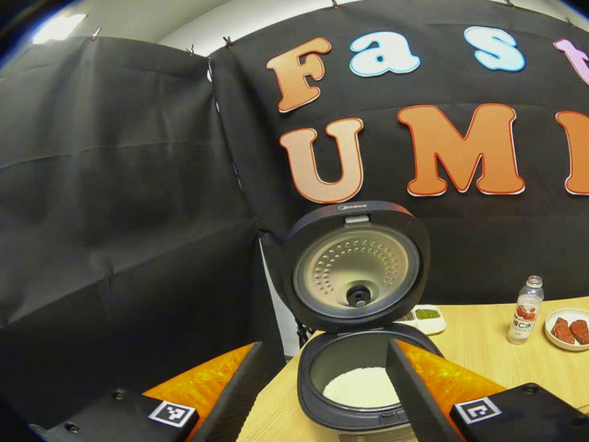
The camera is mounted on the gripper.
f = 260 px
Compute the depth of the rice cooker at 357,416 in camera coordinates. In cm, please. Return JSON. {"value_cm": 22.2}
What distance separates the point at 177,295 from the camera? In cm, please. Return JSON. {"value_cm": 70.8}
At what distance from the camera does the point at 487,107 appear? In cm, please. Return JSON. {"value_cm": 52.2}
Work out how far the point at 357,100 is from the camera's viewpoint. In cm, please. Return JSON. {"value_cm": 74.8}
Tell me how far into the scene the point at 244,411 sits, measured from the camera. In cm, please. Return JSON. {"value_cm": 9.2}
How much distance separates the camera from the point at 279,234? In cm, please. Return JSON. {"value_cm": 106.1}
